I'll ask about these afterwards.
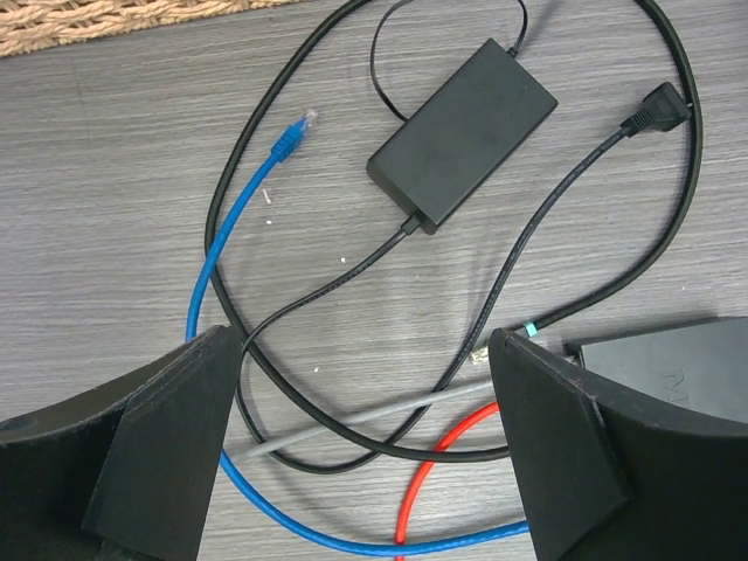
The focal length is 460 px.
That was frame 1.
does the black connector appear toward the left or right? right
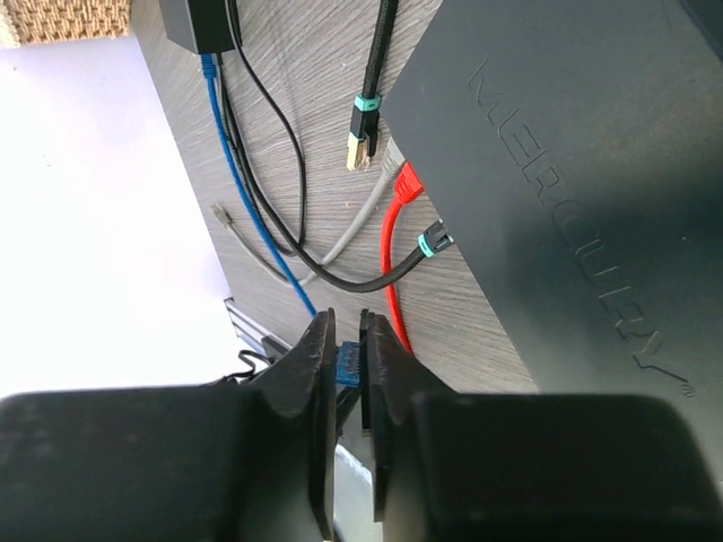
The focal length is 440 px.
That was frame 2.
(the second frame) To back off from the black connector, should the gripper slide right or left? right
